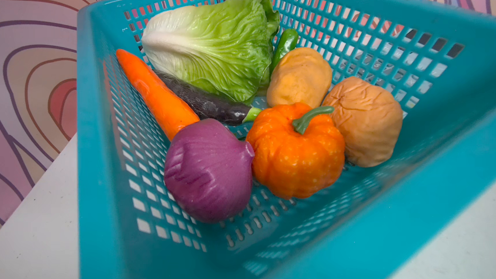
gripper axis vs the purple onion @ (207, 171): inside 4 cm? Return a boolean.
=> true
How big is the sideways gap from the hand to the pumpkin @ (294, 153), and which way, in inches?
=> 1.9 in to the right.
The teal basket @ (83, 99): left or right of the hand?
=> The teal basket @ (83, 99)? left.
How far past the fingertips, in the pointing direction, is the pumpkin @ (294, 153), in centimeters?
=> 5.9 cm or so.
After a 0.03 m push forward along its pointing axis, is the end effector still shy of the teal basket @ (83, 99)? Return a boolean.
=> true
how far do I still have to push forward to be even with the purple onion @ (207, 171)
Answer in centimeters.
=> Around 4.6 cm to go.
